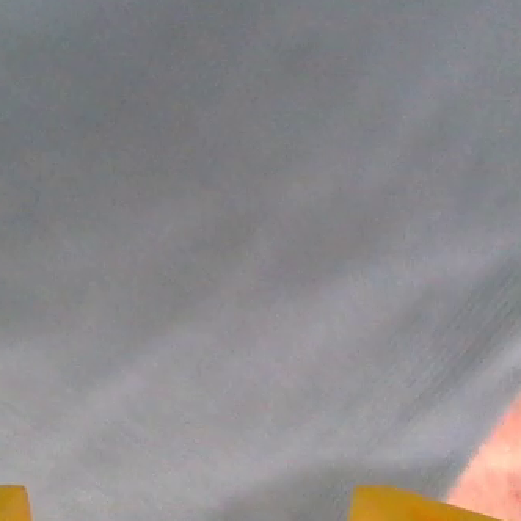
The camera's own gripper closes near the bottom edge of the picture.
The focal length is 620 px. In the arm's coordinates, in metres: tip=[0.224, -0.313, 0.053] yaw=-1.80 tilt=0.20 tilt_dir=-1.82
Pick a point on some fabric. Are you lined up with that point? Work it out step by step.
Fabric: pixel (187, 223)
Spot straight below the gripper: (150, 381)
Offset right in the image ≈ 0.007 m
Offset up in the image ≈ 0.035 m
Image right, in the arm's axes = (cos(yaw), sin(yaw)) = (cos(-1.80), sin(-1.80)) = (-0.227, -0.974)
Image up, in the arm's axes = (-sin(yaw), cos(yaw)) = (0.974, -0.227)
Move = offset right × image right + offset up × image up = 0.007 × (-0.227, -0.974) + 0.035 × (0.974, -0.227) = (0.033, -0.015) m
New position = tip + move = (0.224, -0.313) + (0.033, -0.015) = (0.257, -0.328) m
Length of the move = √(0.033² + (-0.015)²) = 0.036 m
Lined up (within 0.02 m)? 0.036 ≥ 0.02, so no
